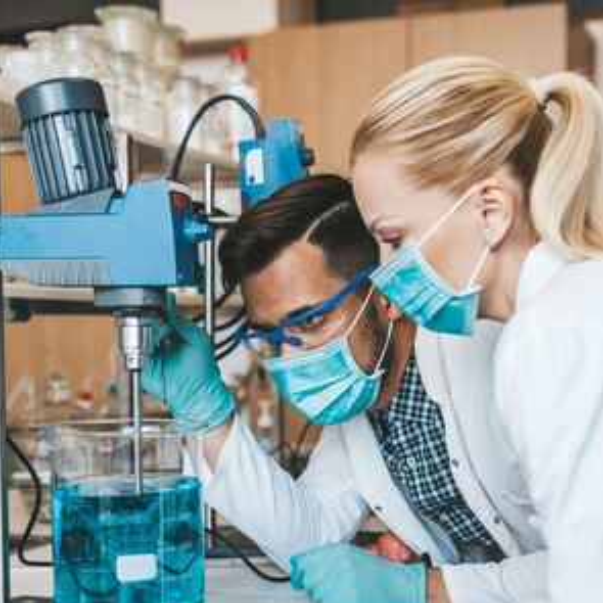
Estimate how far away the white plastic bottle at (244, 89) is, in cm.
235.4
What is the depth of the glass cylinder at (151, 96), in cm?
218.2
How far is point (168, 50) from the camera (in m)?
2.521
